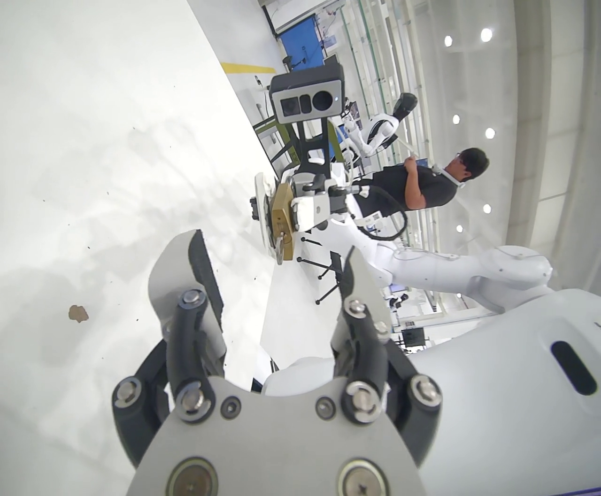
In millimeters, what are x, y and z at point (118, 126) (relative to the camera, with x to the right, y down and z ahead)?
(-176, -131, 226)

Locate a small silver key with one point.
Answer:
(280, 250)

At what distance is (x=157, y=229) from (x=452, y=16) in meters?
6.234

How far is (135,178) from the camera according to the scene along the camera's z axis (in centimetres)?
23.3

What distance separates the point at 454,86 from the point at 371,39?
194.6cm

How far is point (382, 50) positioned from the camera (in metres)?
4.456

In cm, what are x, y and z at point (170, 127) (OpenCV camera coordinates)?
(-15.8, -16.9, 30.2)

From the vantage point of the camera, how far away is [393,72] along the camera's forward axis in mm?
4597

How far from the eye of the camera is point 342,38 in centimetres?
449.0

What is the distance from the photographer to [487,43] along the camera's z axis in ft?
11.192

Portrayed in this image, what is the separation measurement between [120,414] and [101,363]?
140mm

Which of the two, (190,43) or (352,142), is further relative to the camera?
(352,142)

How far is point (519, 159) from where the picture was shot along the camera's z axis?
396.7 cm

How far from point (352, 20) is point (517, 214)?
5.298 metres

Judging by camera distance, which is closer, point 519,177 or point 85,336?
point 85,336

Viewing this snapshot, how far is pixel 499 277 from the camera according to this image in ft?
1.384

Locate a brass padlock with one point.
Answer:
(281,217)

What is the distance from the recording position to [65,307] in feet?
0.498

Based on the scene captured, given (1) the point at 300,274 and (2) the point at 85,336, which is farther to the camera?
(1) the point at 300,274
